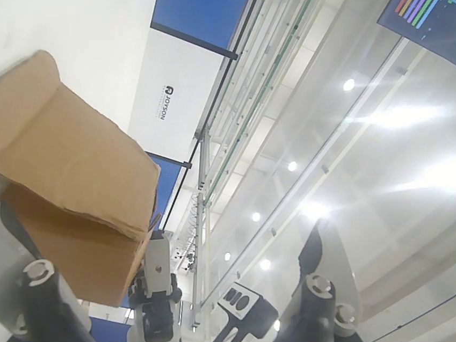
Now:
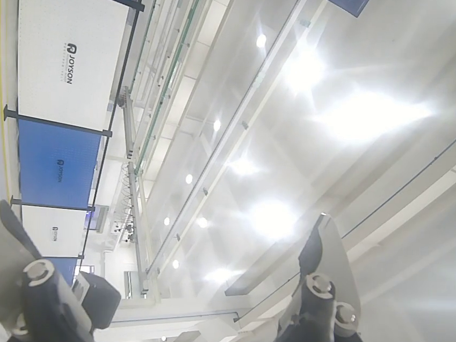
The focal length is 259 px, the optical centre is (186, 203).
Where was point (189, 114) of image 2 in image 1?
[264, 153]
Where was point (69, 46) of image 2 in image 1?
[167, 88]
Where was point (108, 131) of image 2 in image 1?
[188, 163]
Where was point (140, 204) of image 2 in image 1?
[204, 235]
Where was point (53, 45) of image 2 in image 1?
[154, 87]
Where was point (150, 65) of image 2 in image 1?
[231, 104]
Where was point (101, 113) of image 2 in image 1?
[185, 146]
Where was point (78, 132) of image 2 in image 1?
[162, 162]
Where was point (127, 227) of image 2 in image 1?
[188, 255]
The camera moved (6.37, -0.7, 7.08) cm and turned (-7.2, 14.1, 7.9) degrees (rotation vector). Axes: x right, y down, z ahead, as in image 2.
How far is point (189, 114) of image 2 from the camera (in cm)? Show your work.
In image 1: (264, 153)
Lens distortion: small
Without the rotation = (264, 153) rotated by (7.2, -14.1, -7.9) degrees = (190, 115)
Disparity in x = 190 - 189 = 1 px, too small to triangulate
Estimated depth ≈ 589.1 cm
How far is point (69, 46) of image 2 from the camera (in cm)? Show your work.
In image 1: (167, 88)
Lens distortion: small
Without the rotation = (167, 88) rotated by (7.2, -14.1, -7.9) degrees = (76, 47)
Disparity in x = 76 - 69 = 7 px, too small to triangulate
Estimated depth ≈ 243.9 cm
